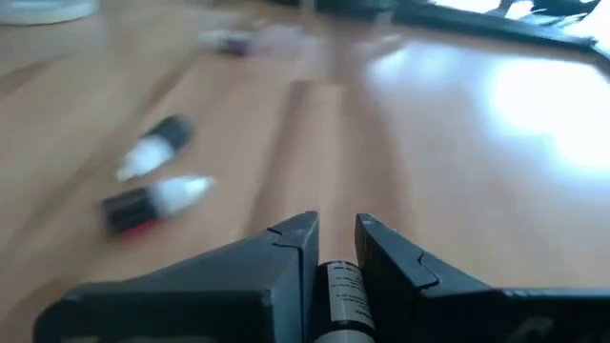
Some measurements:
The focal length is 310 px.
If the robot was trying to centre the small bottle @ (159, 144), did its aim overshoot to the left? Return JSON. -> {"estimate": "no"}
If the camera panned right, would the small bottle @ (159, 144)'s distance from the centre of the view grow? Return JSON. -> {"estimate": "yes"}
